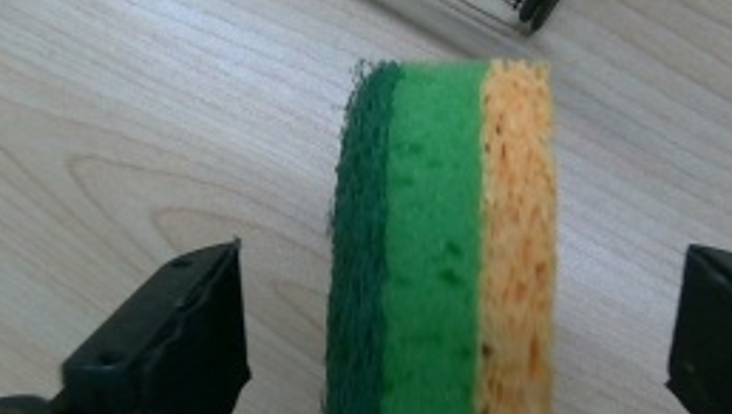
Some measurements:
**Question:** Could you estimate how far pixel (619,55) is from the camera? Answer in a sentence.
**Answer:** Relative to the camera, pixel (619,55) sits at a depth of 17 centimetres.

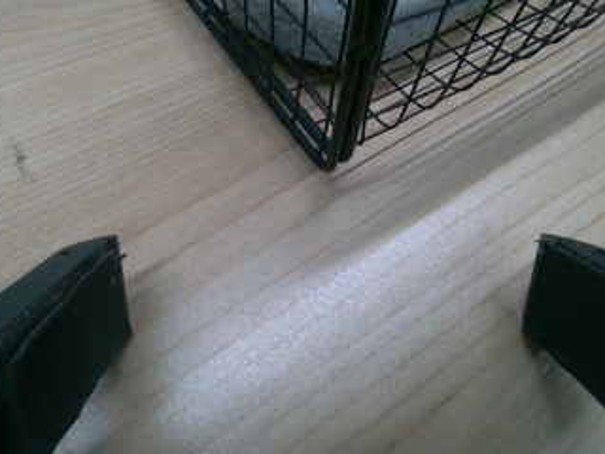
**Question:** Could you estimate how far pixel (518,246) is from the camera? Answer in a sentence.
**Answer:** Relative to the camera, pixel (518,246) sits at a depth of 11 centimetres.

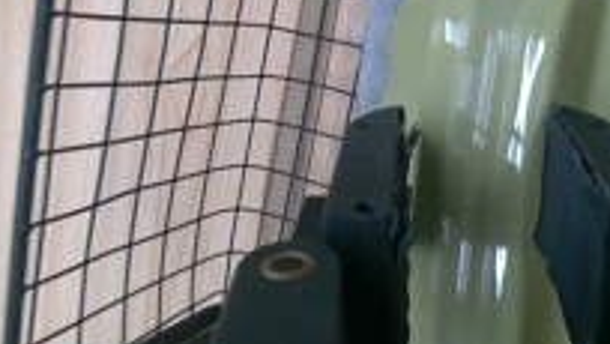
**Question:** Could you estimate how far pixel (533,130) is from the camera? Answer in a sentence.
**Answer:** Relative to the camera, pixel (533,130) sits at a depth of 9 centimetres.

